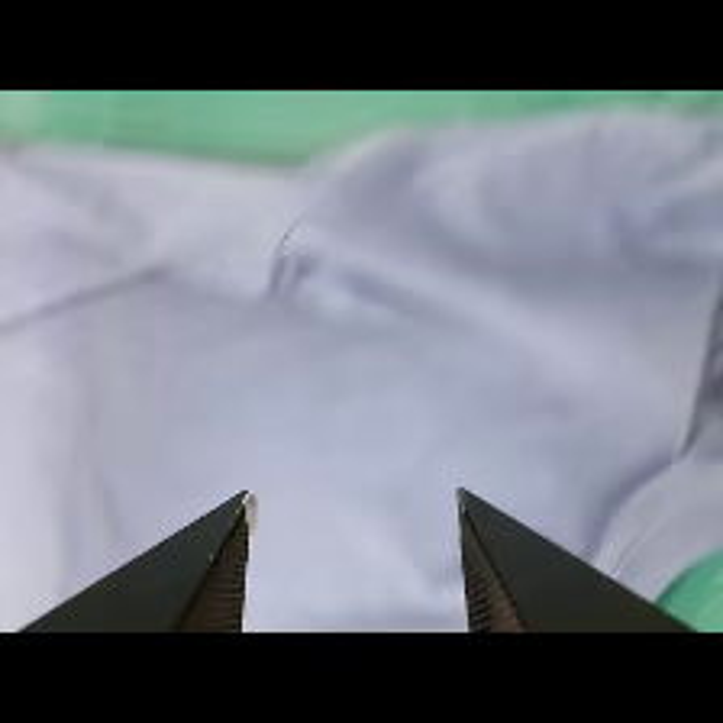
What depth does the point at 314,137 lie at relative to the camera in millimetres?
359

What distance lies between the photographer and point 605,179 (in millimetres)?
311

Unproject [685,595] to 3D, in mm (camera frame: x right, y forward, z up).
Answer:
(153, 306, -80)

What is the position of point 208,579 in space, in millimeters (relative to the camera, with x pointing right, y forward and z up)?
(-19, 130, -31)

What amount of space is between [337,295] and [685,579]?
0.642 feet

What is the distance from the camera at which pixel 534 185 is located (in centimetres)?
32.1

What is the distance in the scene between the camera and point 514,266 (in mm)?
325

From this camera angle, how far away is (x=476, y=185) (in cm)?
33.0

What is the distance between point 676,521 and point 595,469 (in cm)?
3.7

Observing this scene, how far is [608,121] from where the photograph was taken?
1.012 ft

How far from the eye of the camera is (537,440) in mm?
326

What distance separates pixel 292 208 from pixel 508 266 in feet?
0.358

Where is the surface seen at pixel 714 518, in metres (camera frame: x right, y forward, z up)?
(0.162, 0.301, -0.047)

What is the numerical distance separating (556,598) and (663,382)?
21.8cm

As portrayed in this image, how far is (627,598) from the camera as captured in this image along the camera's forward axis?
0.384 ft

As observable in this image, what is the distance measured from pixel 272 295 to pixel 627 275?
0.164m

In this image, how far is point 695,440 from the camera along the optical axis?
303mm

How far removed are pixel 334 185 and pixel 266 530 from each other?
177mm

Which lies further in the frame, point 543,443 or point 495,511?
point 543,443

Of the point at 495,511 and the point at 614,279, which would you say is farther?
the point at 614,279
